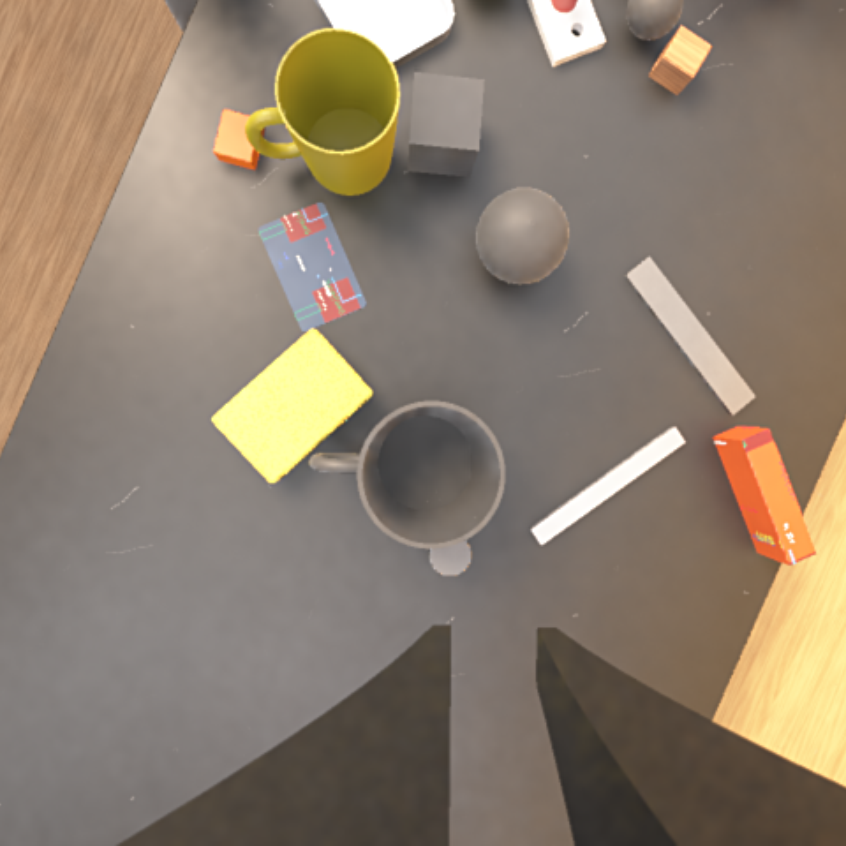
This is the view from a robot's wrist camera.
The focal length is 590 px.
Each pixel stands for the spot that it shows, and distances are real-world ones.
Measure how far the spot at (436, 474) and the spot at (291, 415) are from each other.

118 millimetres

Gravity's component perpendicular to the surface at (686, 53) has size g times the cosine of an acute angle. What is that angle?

0°

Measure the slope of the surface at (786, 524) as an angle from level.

1°

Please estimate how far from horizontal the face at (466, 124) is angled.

0°

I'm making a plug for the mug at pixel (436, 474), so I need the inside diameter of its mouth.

89 millimetres

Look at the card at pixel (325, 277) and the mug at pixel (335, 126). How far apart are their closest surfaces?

11 millimetres

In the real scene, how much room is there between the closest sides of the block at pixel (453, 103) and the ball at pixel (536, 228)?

31 millimetres

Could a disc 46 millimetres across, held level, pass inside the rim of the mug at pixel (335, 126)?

yes

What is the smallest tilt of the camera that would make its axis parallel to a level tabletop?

87°

